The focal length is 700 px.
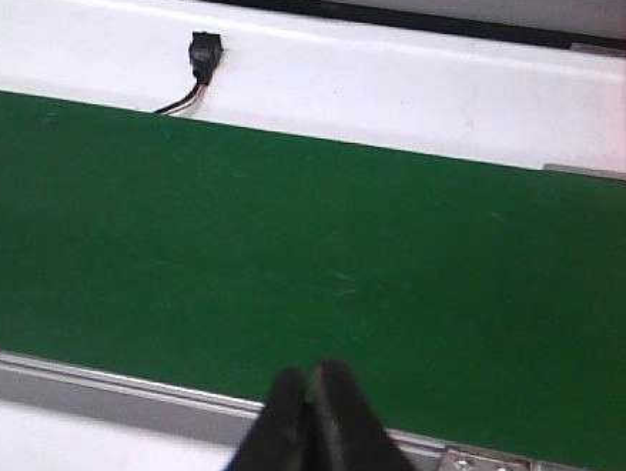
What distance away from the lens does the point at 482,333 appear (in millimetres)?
310

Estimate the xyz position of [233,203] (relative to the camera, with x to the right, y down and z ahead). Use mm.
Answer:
(-40, -16, 350)

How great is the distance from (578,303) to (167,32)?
14.02 inches

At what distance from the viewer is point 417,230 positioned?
0.339 metres

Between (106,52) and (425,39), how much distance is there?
23.3 cm

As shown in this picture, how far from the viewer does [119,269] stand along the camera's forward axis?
33.1 centimetres

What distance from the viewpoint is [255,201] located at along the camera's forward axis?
1.149 ft

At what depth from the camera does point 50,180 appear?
1.183 feet

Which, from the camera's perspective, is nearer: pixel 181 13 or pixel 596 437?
pixel 596 437

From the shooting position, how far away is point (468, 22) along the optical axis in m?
0.511

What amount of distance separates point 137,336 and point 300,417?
0.757ft

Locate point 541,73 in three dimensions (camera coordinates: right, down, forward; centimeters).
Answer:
(15.8, -11.2, 49.0)

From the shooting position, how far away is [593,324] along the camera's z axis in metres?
0.311

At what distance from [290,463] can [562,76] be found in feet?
1.509

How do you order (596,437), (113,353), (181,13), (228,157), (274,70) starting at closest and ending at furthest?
(596,437), (113,353), (228,157), (274,70), (181,13)

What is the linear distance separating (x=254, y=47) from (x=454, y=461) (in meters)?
0.334

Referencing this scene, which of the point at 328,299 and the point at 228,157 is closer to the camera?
the point at 328,299

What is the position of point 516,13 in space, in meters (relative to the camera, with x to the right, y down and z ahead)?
(0.143, -0.155, 0.495)

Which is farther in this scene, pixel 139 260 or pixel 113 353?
pixel 139 260

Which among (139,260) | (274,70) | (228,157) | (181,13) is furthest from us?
(181,13)

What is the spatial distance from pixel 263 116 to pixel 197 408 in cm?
22.9

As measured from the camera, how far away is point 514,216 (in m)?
0.342

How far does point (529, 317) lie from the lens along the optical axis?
12.34 inches
